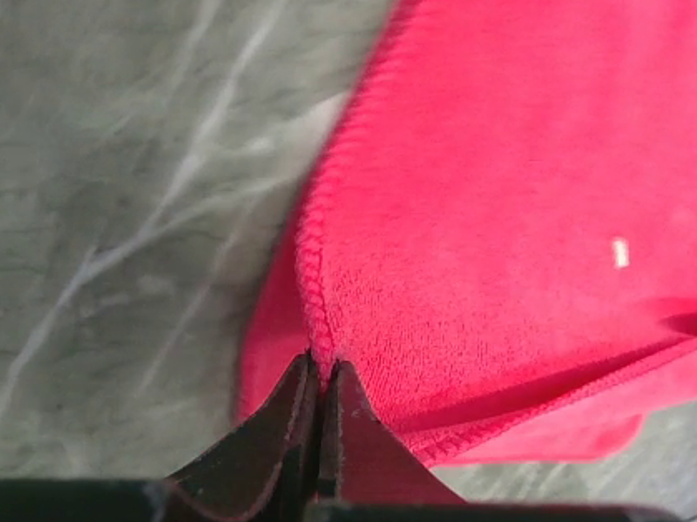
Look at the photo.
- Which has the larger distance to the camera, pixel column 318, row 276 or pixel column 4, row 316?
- pixel column 318, row 276
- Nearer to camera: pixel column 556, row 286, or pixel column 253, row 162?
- pixel column 253, row 162
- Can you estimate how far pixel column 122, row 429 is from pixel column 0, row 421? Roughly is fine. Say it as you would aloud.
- one inch
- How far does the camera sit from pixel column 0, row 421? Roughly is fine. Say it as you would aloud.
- six inches
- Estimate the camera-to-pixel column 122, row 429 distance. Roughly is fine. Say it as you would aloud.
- six inches
